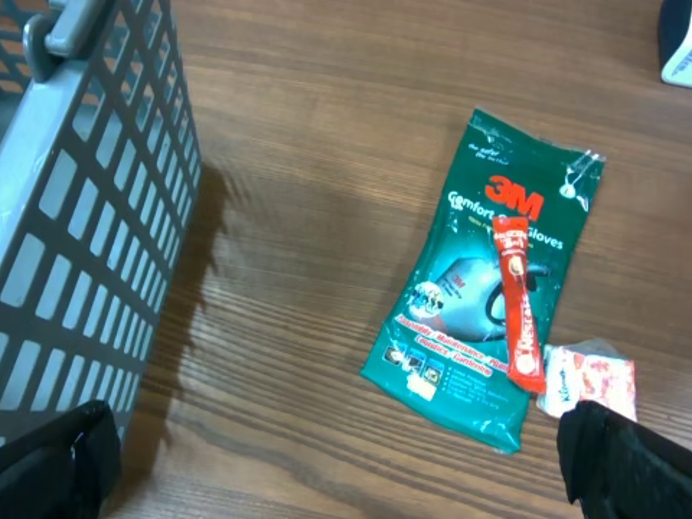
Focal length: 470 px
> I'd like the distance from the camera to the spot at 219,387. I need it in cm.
38.3
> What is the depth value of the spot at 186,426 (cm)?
37.1
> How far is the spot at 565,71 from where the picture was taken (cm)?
51.9
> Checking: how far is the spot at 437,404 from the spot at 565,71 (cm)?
39.6
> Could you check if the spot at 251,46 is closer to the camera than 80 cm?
Yes
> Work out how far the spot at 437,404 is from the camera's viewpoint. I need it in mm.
373
